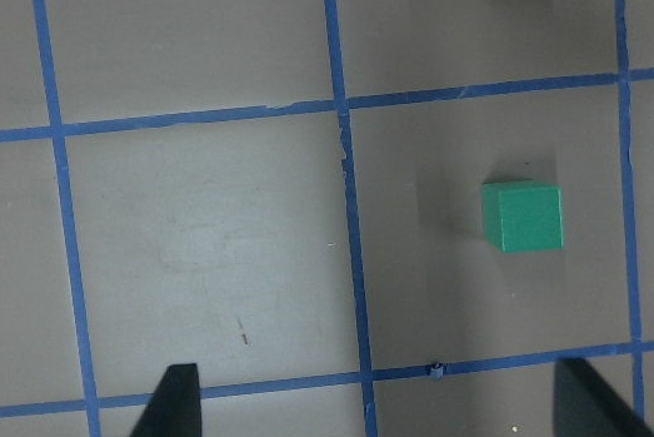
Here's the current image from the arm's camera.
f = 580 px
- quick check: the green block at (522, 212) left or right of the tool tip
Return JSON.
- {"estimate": "right"}
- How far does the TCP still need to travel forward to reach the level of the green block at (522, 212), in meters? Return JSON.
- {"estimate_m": 0.289}
